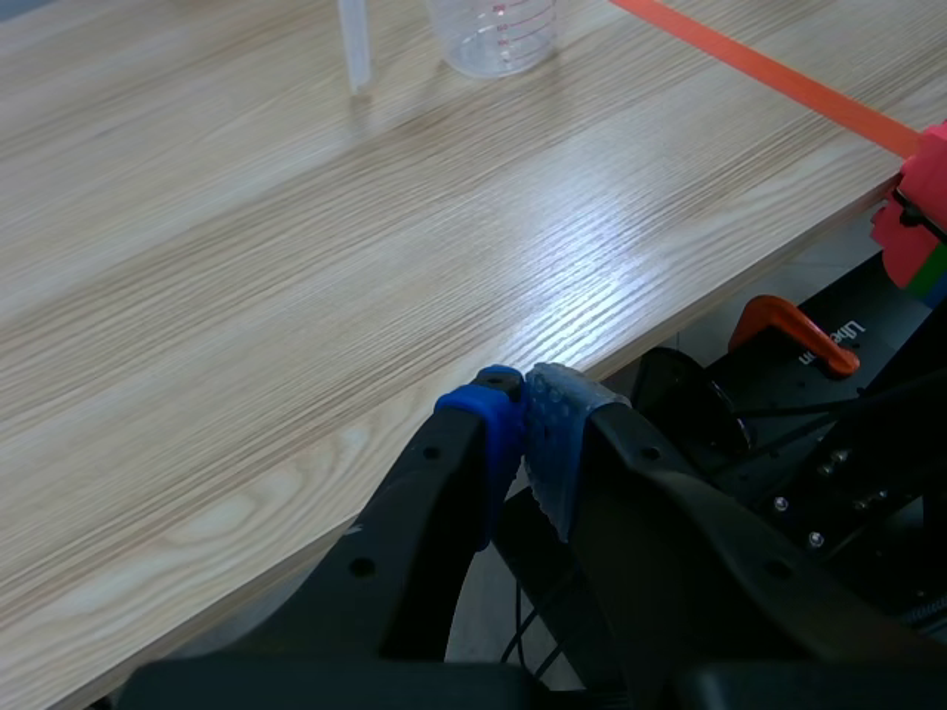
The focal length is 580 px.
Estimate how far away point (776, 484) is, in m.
0.417
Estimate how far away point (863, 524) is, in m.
0.373
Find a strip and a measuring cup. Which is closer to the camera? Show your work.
Strip: pixel (866, 122), depth ≈ 29.2 cm
Measuring cup: pixel (491, 37), depth ≈ 32.8 cm
Comparison: 29.2 < 32.8
Closer: strip
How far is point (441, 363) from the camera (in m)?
0.250
